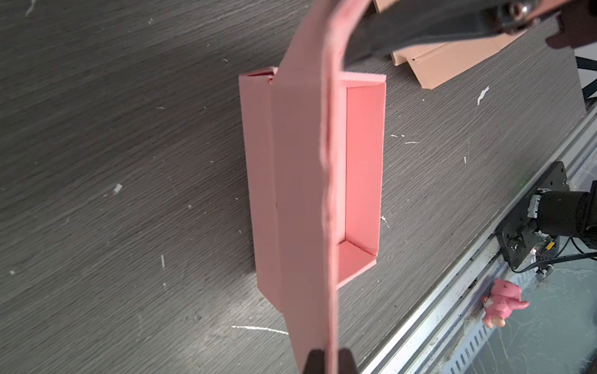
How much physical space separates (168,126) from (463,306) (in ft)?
1.287

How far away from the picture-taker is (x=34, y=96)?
0.665 feet

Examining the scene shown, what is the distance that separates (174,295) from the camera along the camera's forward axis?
0.232 meters

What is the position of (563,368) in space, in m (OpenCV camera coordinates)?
(0.480, 0.307, 0.467)

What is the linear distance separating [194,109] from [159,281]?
0.124 m

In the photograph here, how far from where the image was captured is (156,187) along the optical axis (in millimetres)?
228

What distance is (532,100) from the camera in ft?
1.406

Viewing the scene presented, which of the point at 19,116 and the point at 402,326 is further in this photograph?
the point at 402,326

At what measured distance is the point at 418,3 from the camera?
0.254 ft

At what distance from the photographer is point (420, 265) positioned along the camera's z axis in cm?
33.4

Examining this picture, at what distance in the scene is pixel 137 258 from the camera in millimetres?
223

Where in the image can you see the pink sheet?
(302, 179)

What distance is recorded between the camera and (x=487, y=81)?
383 mm

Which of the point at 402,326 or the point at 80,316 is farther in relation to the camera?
the point at 402,326

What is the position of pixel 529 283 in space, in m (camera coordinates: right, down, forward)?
(0.366, 0.143, 0.420)

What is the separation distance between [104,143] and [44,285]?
3.65 inches

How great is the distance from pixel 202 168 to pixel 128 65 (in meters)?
0.081

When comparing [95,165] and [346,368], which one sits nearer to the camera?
[346,368]
